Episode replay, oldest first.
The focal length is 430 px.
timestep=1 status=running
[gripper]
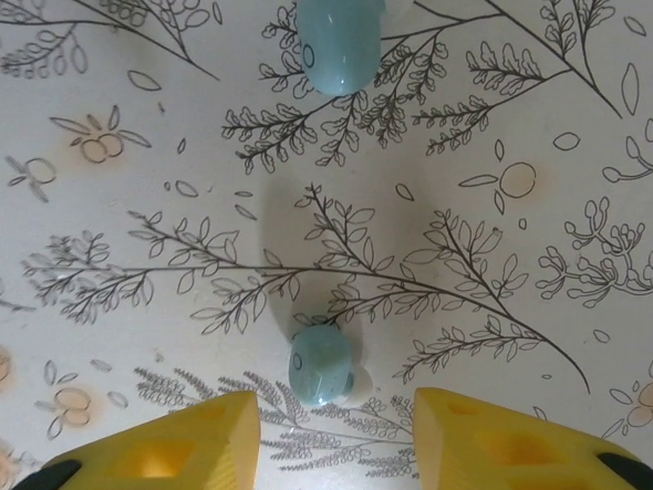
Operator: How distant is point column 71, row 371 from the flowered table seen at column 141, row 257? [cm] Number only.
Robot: 4.0
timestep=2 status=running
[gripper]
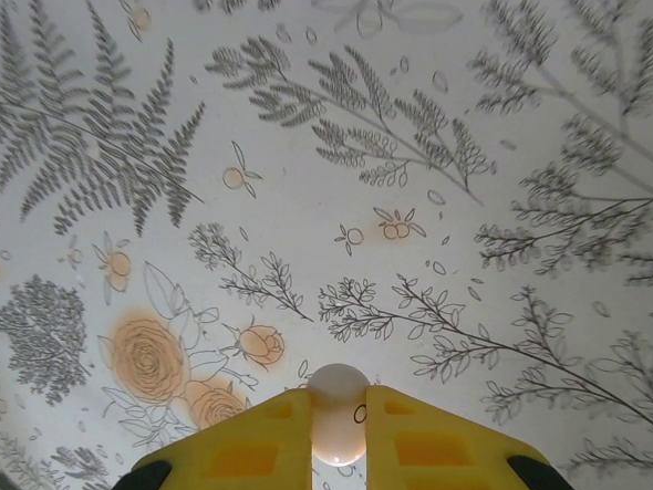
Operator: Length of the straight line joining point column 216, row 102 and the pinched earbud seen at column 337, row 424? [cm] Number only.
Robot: 12.6
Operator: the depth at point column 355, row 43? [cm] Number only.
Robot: 14.5
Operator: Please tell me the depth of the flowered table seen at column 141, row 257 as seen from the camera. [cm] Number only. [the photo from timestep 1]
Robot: 10.3
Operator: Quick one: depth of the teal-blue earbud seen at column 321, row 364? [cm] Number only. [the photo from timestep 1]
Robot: 10.5
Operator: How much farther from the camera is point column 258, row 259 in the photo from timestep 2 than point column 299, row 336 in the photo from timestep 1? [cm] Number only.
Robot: 5.7
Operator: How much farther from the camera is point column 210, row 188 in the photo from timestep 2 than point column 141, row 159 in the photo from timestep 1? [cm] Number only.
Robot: 7.4
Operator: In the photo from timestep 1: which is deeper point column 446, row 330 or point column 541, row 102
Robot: point column 446, row 330
